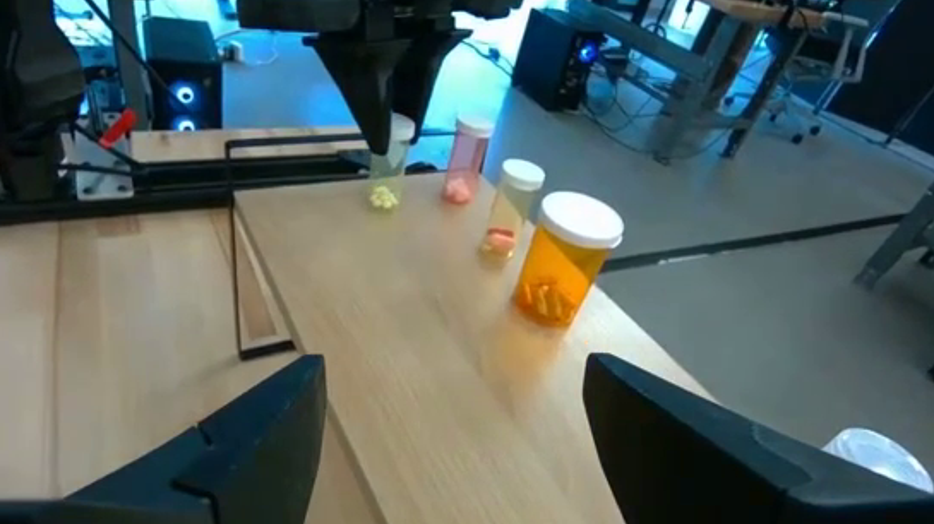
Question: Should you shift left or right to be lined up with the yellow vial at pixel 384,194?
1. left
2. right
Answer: 1.

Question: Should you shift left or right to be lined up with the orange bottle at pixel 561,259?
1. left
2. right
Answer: 2.

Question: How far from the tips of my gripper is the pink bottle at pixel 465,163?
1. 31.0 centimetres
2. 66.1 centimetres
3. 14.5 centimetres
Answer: 1.

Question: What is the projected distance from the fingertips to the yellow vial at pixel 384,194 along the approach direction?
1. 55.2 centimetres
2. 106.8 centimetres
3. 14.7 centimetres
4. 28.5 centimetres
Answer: 4.

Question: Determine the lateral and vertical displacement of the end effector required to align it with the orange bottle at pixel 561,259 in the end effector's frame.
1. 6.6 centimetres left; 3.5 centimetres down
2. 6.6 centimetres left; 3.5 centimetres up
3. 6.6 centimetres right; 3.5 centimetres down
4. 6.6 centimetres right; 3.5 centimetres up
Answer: 3.

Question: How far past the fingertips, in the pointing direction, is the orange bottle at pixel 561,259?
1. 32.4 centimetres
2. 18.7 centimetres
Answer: 2.

